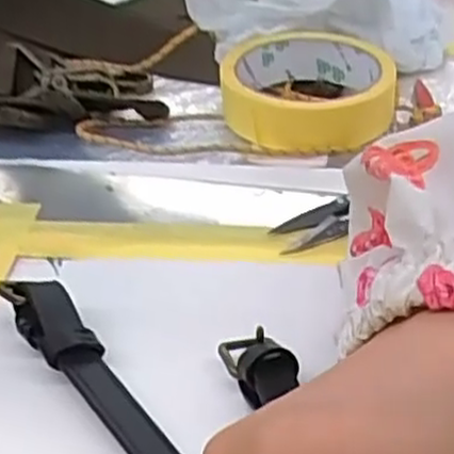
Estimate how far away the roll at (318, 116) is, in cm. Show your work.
Edge pixels: (220, 91), (397, 91)
Physical size ≈ 9.6 cm
Size in the image = 397 − 220 = 177 px
Focal length ≈ 770 px
Distance = focal length × physical size / size in the image = 770 × 9.6 / 177 = 41.8 cm
